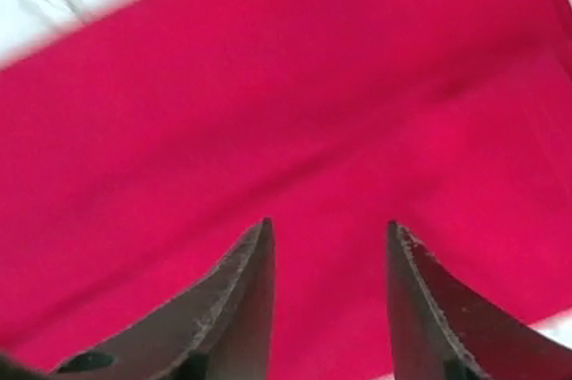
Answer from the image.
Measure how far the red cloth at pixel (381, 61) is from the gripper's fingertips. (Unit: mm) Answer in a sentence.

The red cloth lies roughly 147 mm from the fingertips.

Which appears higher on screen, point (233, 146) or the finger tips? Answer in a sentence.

In the picture, point (233, 146) appears higher than the finger tips.

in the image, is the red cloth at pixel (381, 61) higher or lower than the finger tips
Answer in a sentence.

In the image, the red cloth at pixel (381, 61) appears higher than the finger tips.

